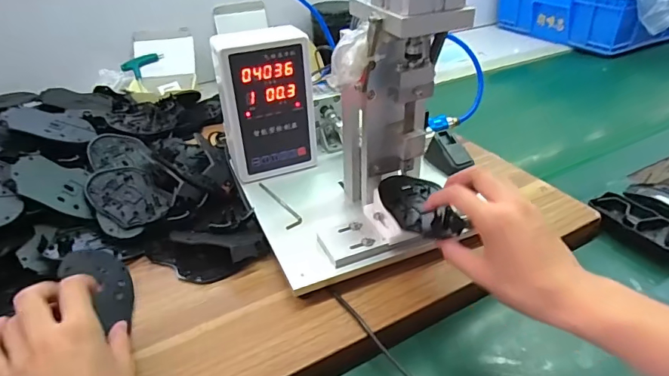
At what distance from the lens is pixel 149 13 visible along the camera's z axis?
106.8cm

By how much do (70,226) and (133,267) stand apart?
4.32 inches

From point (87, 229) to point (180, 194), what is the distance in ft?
0.386

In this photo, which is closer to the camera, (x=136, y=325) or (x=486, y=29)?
(x=136, y=325)

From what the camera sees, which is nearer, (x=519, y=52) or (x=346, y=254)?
(x=346, y=254)

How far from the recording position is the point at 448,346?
447 mm

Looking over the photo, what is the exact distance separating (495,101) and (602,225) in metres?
0.937

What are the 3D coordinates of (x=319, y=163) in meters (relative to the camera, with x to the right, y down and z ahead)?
(-0.022, -0.034, 0.635)

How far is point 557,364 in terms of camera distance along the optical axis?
16.73 inches

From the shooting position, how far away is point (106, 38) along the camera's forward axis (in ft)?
3.330

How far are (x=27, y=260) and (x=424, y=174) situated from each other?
47.7 centimetres

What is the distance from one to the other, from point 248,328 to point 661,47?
4.402 ft

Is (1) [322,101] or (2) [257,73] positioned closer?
(2) [257,73]

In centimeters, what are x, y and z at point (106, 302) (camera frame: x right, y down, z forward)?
(-21.9, 11.0, 43.8)

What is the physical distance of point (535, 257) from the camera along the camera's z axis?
0.359 metres

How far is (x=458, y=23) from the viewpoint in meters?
0.387

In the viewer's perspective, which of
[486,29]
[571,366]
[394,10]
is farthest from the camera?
[486,29]

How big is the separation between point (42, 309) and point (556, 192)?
1.913 ft

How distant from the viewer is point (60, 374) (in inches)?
12.34

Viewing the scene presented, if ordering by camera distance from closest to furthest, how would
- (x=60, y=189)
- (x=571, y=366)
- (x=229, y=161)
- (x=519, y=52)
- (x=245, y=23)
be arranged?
(x=571, y=366) < (x=60, y=189) < (x=229, y=161) < (x=245, y=23) < (x=519, y=52)

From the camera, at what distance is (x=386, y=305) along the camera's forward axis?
455 millimetres

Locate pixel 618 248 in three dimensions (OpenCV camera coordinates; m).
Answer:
(0.346, 0.073, 0.555)

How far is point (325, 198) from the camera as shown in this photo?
56.6cm
